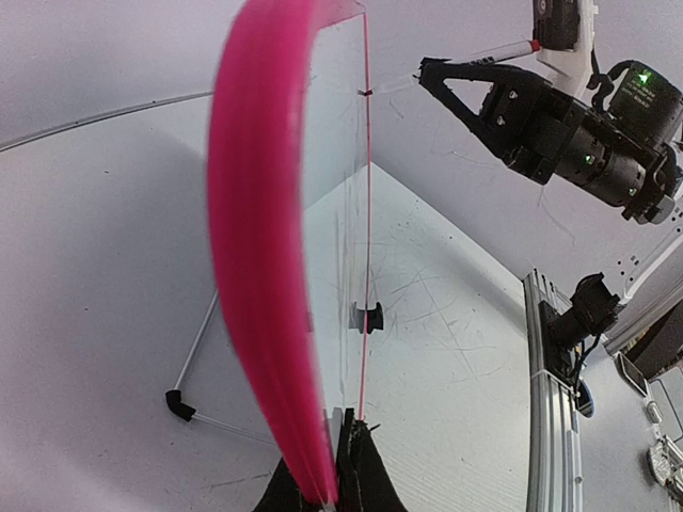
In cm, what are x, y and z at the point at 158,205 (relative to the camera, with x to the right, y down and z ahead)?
(-18.9, -4.8, 36.2)

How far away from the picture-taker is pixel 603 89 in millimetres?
210

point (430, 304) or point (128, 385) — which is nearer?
point (128, 385)

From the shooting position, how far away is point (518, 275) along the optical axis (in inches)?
28.73

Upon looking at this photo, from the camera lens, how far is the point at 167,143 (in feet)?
1.46

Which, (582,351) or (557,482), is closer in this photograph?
(557,482)

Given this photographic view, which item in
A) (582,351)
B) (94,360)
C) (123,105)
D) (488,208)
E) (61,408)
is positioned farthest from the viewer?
(488,208)

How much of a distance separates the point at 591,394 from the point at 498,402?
30.3 cm

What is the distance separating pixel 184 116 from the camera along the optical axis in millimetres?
513

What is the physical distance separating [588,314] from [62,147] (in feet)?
2.59

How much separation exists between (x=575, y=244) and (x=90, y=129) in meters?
0.88

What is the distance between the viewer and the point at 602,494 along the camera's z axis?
13.67 inches

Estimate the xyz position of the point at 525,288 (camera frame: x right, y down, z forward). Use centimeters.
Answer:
(40.0, 8.1, 67.9)

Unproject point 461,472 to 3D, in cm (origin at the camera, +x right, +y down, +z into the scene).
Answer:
(12.9, 22.2, 30.1)

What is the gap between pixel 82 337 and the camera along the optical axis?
0.23 metres

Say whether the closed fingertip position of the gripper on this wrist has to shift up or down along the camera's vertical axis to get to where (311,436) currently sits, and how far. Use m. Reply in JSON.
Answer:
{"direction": "up", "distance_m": 0.022}

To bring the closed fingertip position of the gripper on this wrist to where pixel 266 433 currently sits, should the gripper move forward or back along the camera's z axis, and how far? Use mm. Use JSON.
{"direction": "forward", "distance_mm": 159}

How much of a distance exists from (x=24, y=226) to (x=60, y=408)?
17.8 centimetres

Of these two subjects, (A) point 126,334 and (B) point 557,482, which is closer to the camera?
(A) point 126,334

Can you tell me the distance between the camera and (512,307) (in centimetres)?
59.3

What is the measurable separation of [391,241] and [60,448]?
1.573 feet

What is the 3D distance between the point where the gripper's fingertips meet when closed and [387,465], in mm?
232

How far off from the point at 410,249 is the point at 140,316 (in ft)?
1.32

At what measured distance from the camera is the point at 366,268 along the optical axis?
0.46 meters

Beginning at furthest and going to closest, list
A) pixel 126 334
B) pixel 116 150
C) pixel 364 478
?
pixel 116 150 → pixel 126 334 → pixel 364 478

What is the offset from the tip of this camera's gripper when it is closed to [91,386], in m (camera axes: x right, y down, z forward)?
(-0.173, 0.046, 0.114)

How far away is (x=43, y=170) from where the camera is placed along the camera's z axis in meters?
0.30
